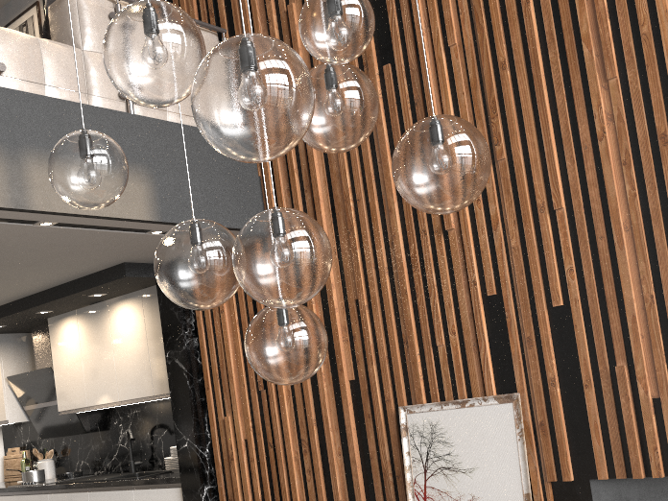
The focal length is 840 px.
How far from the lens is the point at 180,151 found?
16.1 feet

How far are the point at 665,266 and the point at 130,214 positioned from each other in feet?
8.72

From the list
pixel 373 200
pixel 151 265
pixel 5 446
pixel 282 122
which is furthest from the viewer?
pixel 5 446

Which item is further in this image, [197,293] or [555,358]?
[555,358]

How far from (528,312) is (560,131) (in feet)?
2.88

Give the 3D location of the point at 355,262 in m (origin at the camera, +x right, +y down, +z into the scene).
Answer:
(0.12, 0.07, 4.86)

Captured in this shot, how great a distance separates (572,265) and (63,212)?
2494 mm

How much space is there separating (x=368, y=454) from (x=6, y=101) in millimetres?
2691

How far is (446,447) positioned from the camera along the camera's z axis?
439 centimetres

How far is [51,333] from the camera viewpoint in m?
6.97

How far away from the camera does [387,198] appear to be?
4.77 meters

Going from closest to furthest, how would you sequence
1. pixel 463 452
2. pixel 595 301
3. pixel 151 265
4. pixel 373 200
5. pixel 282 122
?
pixel 282 122 < pixel 595 301 < pixel 463 452 < pixel 373 200 < pixel 151 265

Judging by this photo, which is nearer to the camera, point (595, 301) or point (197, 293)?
point (197, 293)

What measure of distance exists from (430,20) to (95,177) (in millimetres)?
3098

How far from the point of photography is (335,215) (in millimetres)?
5012

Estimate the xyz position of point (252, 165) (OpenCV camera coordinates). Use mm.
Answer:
(-514, -529, 5368)

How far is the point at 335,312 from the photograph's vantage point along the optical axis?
4.92 meters

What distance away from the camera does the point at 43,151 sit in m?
4.18

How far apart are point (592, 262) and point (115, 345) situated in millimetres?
3808

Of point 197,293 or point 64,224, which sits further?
point 64,224

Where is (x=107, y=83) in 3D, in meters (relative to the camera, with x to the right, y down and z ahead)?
(-1.25, -0.92, 4.70)

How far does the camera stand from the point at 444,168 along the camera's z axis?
200 cm

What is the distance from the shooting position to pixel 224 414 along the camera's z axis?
5.53 m
